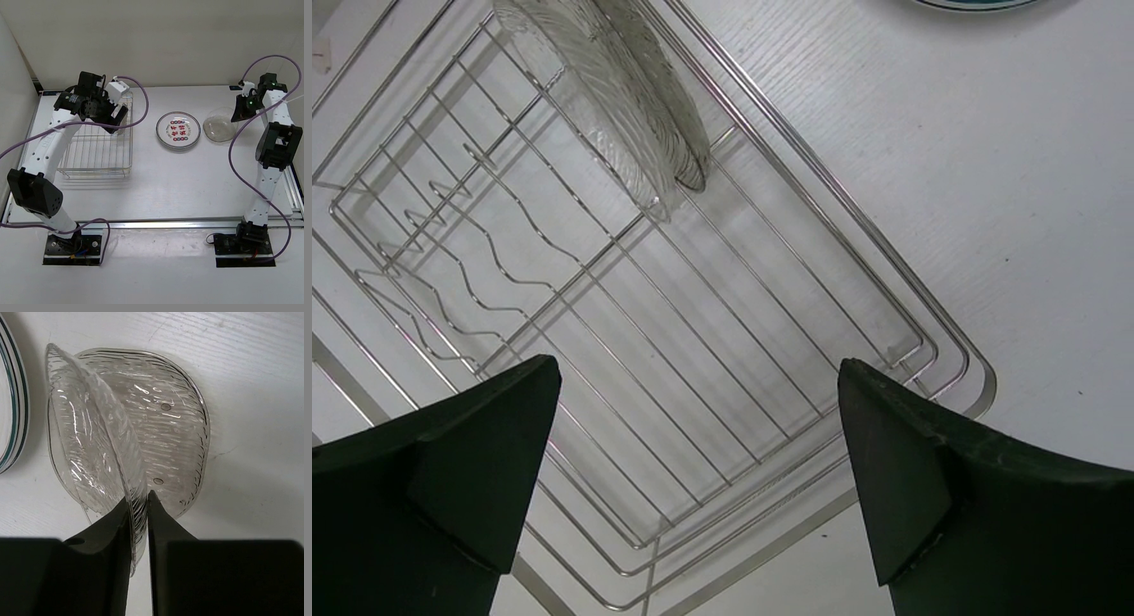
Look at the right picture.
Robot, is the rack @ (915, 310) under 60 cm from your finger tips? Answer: Yes
